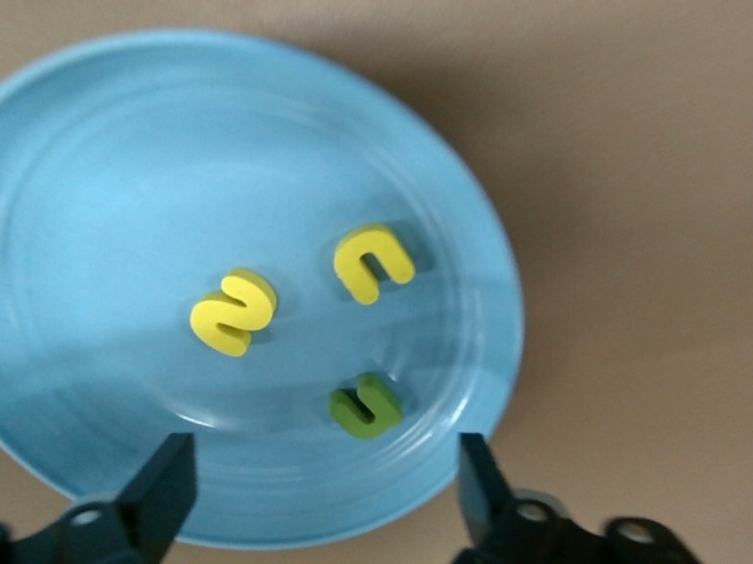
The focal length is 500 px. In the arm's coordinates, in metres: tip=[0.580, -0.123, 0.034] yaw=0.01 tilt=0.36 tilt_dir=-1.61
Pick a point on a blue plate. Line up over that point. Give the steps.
Blue plate: at (140, 165)
Where the gripper would land: (333, 381)
Error right in the image ≈ -0.059 m
Error up in the image ≈ 0.086 m
Image right, in the arm's axes = (cos(yaw), sin(yaw)) = (cos(0.01), sin(0.01)) = (1.000, 0.010)
Image up, in the arm's axes = (-sin(yaw), cos(yaw)) = (-0.010, 1.000)
Move = error right · image right + error up · image up = -0.059 · (1.000, 0.010) + 0.086 · (-0.010, 1.000) = (-0.060, 0.085) m
Goal = tip + move = (0.580, -0.123) + (-0.060, 0.085) = (0.520, -0.038) m
Distance to move = √((-0.060)² + 0.085²) = 0.104 m
Lined up to begin with (within 0.02 m)? 0.104 ≥ 0.02, so no
